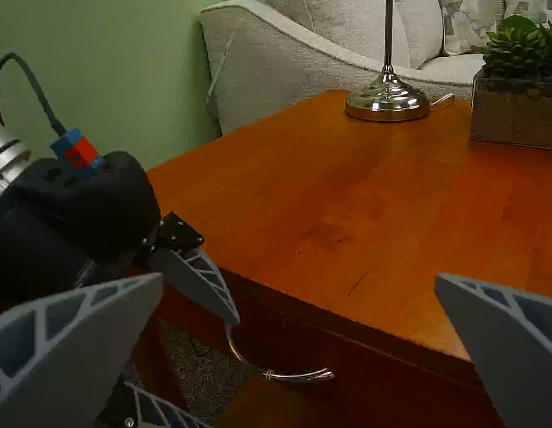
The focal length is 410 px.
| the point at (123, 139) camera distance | 93.8 cm |
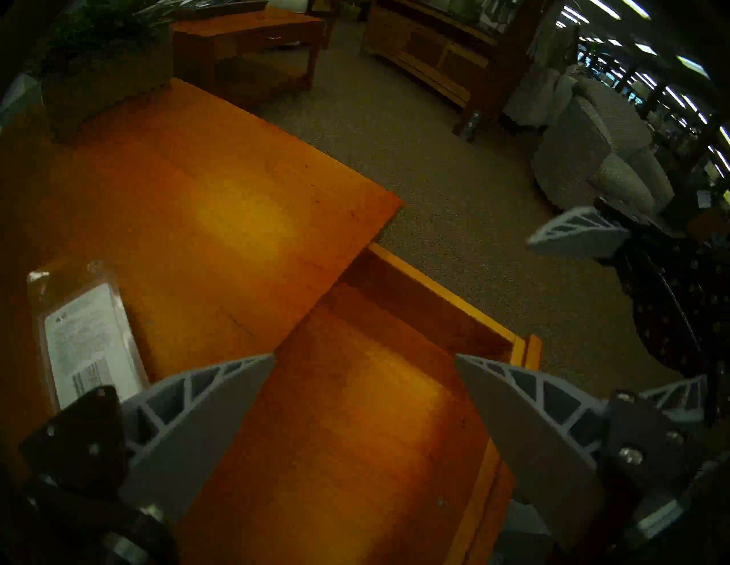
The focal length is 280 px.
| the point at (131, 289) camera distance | 17.6 cm |
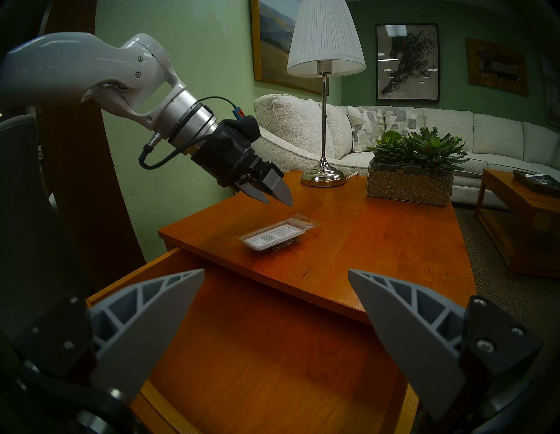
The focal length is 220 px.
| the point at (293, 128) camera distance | 102.4 cm |
